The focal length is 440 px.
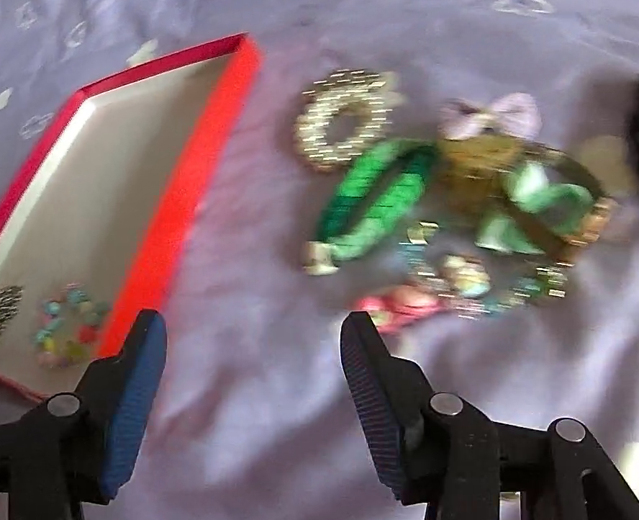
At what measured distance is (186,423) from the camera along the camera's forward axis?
0.595ft

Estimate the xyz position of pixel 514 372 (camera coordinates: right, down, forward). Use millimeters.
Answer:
(75, 44, 154)

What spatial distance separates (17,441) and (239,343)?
139mm

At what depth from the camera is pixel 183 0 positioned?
0.408 meters

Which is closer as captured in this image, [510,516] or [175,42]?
[510,516]

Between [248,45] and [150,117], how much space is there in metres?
0.106

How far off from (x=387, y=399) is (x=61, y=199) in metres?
0.337

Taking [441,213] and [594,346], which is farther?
[441,213]

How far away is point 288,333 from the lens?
0.195 meters

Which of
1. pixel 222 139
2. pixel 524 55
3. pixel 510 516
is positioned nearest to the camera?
pixel 510 516

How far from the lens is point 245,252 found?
22.8 centimetres

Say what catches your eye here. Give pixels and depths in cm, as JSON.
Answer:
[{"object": "box", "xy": [168, 202], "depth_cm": 22.5}]

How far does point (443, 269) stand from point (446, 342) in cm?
3.4

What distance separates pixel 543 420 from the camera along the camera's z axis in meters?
0.140

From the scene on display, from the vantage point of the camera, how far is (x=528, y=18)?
246 mm

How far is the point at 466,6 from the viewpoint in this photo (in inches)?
10.59

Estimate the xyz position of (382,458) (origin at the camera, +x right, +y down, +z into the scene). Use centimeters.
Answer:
(1.4, 4.1, 8.5)

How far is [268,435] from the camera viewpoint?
6.69 inches
